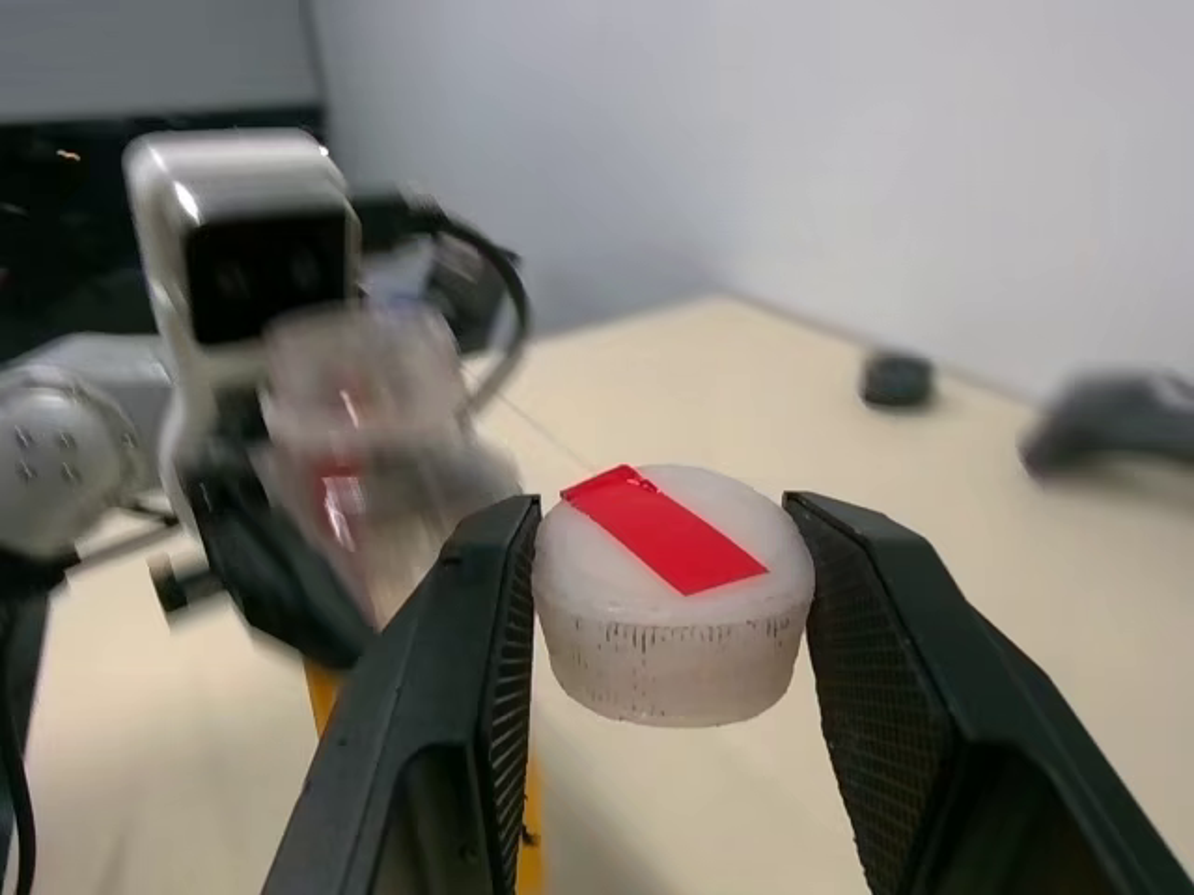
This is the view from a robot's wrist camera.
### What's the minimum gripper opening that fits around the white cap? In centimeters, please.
The true width of the white cap is 3.2 cm.

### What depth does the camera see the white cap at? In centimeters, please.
The camera depth at the white cap is 8.0 cm.

